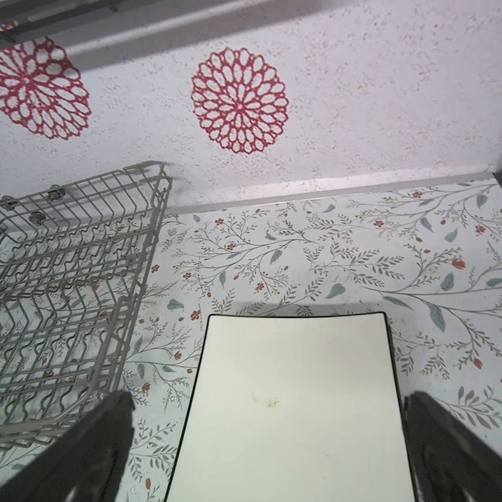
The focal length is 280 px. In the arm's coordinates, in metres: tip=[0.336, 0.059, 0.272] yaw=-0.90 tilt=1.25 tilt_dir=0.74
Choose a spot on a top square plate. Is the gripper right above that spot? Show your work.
Top square plate: pixel (289, 416)
Going straight down, the gripper lands at: (326, 495)
Gap right in the image ≈ -0.031 m
Gap up in the image ≈ 0.063 m
Image right, in the arm's axes = (cos(yaw), sin(yaw)) = (cos(-0.90), sin(-0.90)) = (0.622, -0.783)
Image up, in the arm's axes = (-sin(yaw), cos(yaw)) = (0.783, 0.622)
Move = gap right × image right + gap up × image up = -0.031 × (0.622, -0.783) + 0.063 × (0.783, 0.622) = (0.030, 0.063) m
Target = tip + move = (0.336, 0.059) + (0.030, 0.063) = (0.366, 0.122) m
Length of the move = √(0.030² + 0.063²) = 0.070 m
Lined up (within 0.02 m)? 0.070 ≥ 0.02, so no
